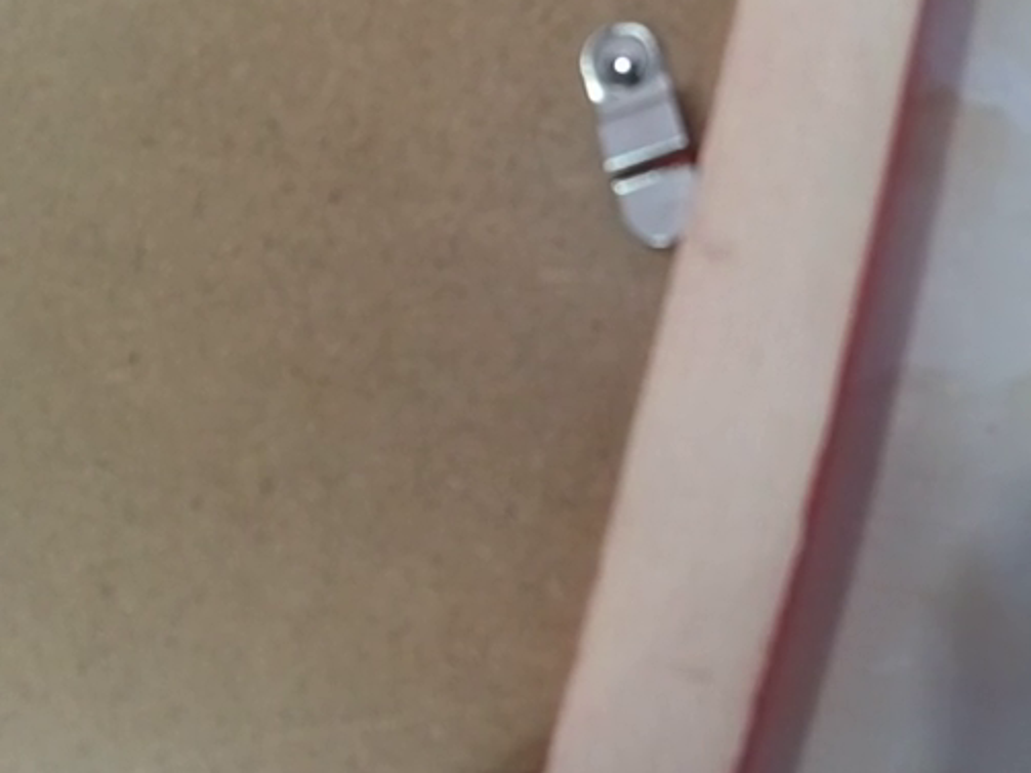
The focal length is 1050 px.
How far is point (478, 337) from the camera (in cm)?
11.3
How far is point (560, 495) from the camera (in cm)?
11.0
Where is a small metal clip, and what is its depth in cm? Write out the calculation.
Position in the image: (644, 140)
Edge pixels: (615, 23), (668, 244)
Size in pixels = sqrt((668 - 615)^2 + (244 - 23)^2) = 227 px
Real size: about 2.5 cm
Distance from the camera = focal length * real size / size in pixels = 1050 * 2.5 / 227 = 11.6 cm
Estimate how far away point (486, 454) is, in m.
0.11
